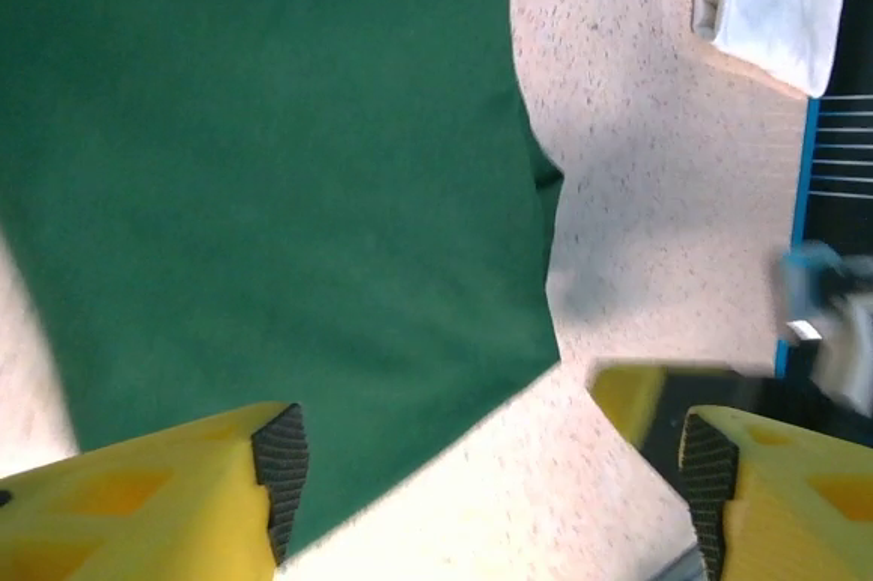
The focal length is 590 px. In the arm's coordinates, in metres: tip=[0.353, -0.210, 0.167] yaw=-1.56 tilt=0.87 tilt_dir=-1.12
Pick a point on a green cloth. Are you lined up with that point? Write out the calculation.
Green cloth: at (279, 185)
Going straight down, the gripper lands at: (173, 281)
Gap right in the picture: about 0.038 m
Gap up in the picture: about 0.030 m
Picture right, in the arm's axes = (cos(yaw), sin(yaw)) = (cos(-1.56), sin(-1.56)) = (0.011, -1.000)
Picture up, in the arm's axes = (-sin(yaw), cos(yaw)) = (1.000, 0.011)
Move = gap right * picture right + gap up * picture up = 0.038 * (0.011, -1.000) + 0.030 * (1.000, 0.011) = (0.030, -0.038) m
New position = tip + move = (0.353, -0.210) + (0.030, -0.038) = (0.383, -0.248) m
Distance to move = sqrt(0.030^2 + (-0.038)^2) = 0.048 m
Lined up (within 0.02 m)? 0.048 >= 0.02, so no
